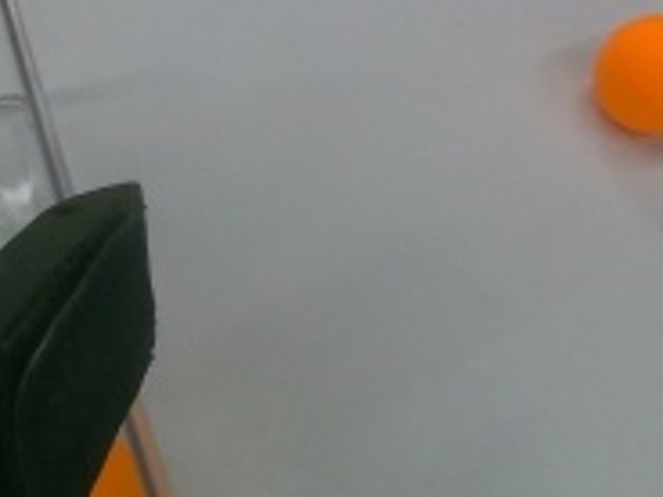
the spot at pixel x=333, y=387 depth: 211 mm
estimated depth of the spot at pixel x=401, y=48: 285 mm
camera distance the spot at pixel x=1, y=167 minus the spot at pixel x=246, y=437: 39 mm
sensor-to-spot at pixel x=495, y=448 distance: 206 mm
the spot at pixel x=336, y=480 z distance from camera: 198 mm
measured distance the spot at pixel x=495, y=448 to the spot at pixel x=246, y=437: 64 mm
